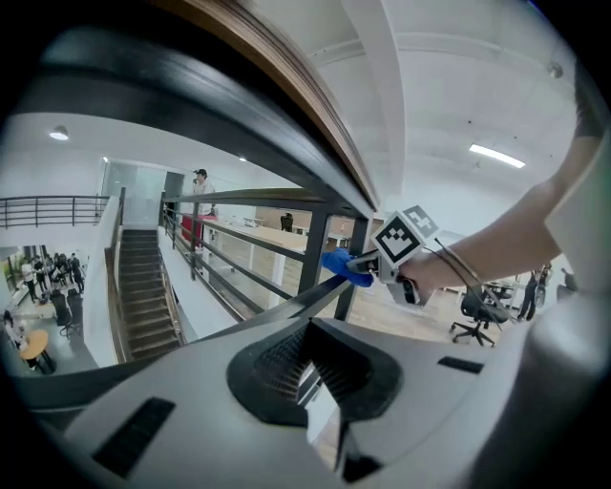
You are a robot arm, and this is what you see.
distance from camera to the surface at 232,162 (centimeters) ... 510
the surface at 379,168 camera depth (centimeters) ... 347
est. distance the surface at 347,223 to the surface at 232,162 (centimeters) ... 522
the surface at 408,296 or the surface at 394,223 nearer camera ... surface at 394,223
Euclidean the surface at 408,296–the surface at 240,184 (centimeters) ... 690
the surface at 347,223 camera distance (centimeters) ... 418
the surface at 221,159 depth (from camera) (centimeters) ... 473
